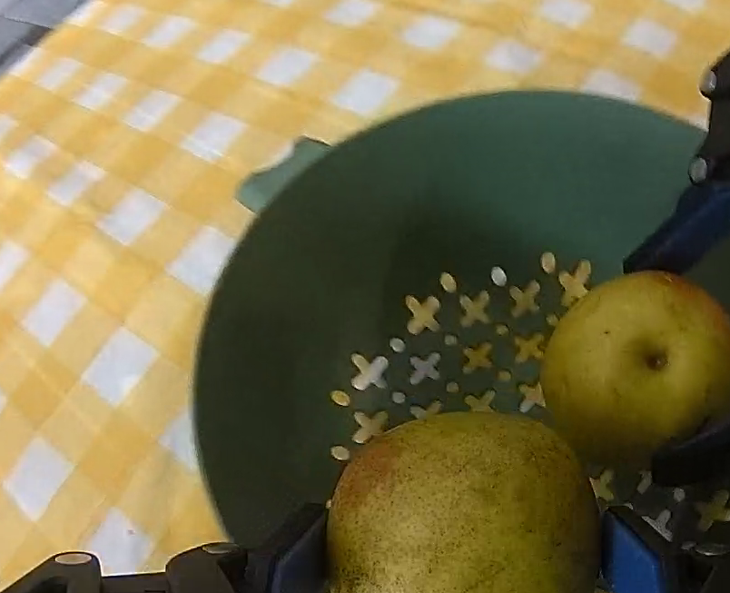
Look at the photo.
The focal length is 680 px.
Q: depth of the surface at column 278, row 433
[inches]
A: 8.0 in
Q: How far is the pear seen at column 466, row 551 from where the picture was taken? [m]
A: 0.112 m
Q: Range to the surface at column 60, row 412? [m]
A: 0.278 m
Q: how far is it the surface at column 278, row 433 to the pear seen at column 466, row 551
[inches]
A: 4.0 in
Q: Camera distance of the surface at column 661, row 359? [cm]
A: 16.6 cm
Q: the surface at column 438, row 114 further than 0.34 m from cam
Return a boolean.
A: false
